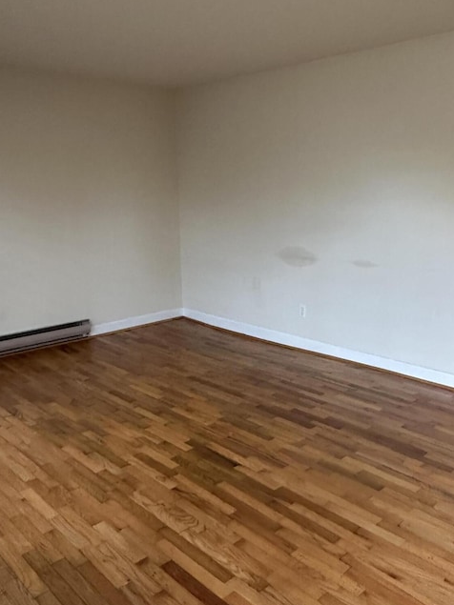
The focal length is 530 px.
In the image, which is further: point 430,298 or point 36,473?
point 430,298

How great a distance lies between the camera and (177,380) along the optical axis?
4.05 metres

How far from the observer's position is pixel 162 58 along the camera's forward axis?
13.2 feet

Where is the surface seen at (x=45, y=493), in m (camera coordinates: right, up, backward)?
(-0.86, -0.90, -2.63)

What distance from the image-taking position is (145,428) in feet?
10.7

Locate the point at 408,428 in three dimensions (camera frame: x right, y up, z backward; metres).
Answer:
(1.09, -0.75, -3.18)

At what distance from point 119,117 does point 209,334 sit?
91.2 inches

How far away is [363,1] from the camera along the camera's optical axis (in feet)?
9.00

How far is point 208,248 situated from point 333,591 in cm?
395

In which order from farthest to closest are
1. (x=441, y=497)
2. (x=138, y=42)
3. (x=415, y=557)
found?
(x=138, y=42) > (x=441, y=497) > (x=415, y=557)

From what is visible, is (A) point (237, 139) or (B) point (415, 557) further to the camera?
(A) point (237, 139)

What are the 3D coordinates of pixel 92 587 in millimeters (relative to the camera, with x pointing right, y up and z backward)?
(-484, -1023, -2018)

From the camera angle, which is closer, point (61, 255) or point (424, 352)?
point (424, 352)

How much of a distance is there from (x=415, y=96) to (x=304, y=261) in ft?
5.28

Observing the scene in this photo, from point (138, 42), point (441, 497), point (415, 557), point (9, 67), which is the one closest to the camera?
point (415, 557)

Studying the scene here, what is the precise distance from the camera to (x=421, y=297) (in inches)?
150

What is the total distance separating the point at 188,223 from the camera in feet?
18.7

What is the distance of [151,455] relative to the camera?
2935mm

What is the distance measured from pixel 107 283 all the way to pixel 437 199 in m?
3.23

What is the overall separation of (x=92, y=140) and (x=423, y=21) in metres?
3.15

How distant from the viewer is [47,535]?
7.59 ft

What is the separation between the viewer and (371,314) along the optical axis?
4153 mm

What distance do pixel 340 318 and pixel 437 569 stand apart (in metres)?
2.50
